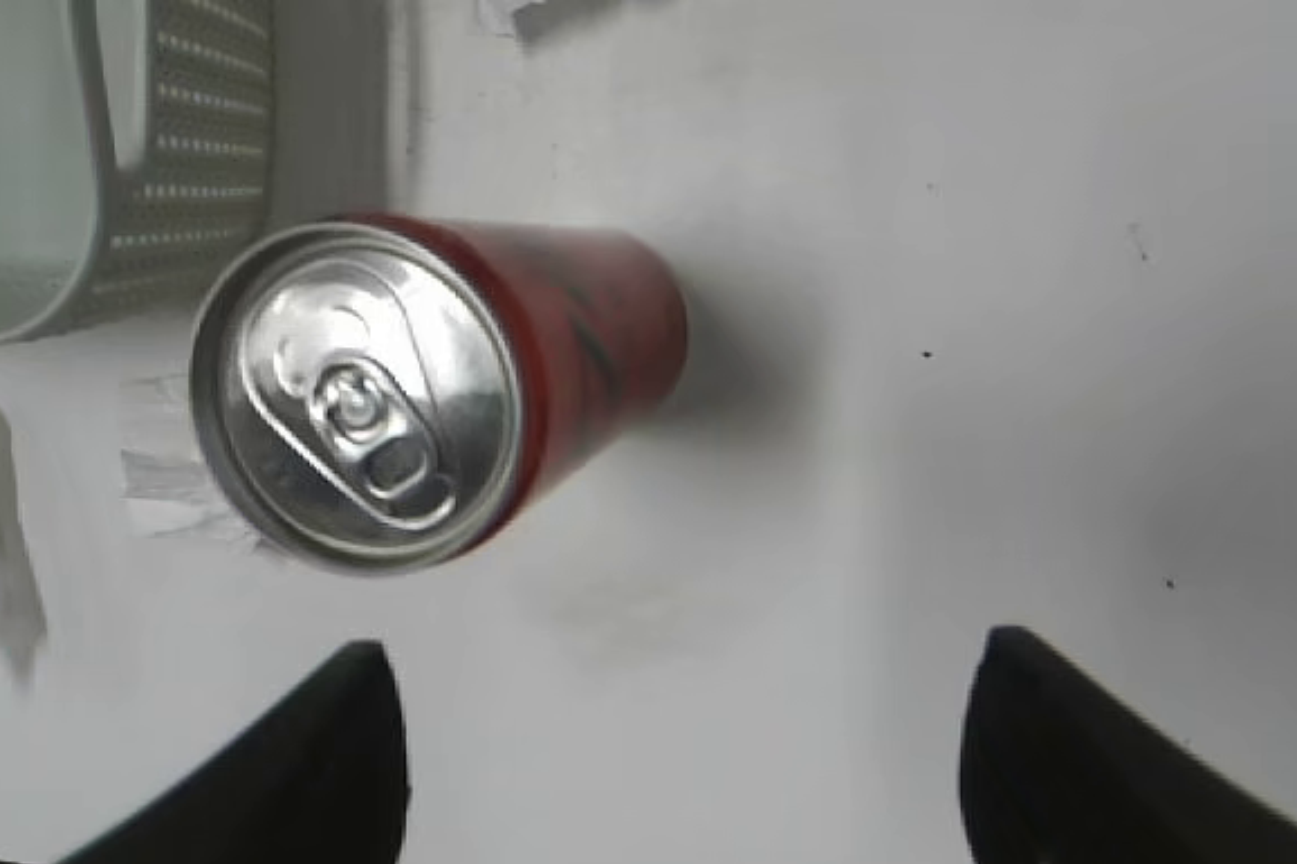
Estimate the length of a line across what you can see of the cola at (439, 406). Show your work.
True size: about 5.2 cm
Edge pixels: (439, 223), (439, 562)
Apparent size = 562 - 223 = 339 px
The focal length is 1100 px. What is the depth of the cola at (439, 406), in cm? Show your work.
Depth = focal length * true size / apparent size = 1100 * 5.2 / 339 = 16.9 cm
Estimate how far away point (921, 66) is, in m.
0.277
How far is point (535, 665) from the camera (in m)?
0.331
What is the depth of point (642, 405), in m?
0.260
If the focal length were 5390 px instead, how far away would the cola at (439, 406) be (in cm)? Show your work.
Depth = focal length * true size / apparent size = 5390 * 5.2 / 339 = 82.7 cm
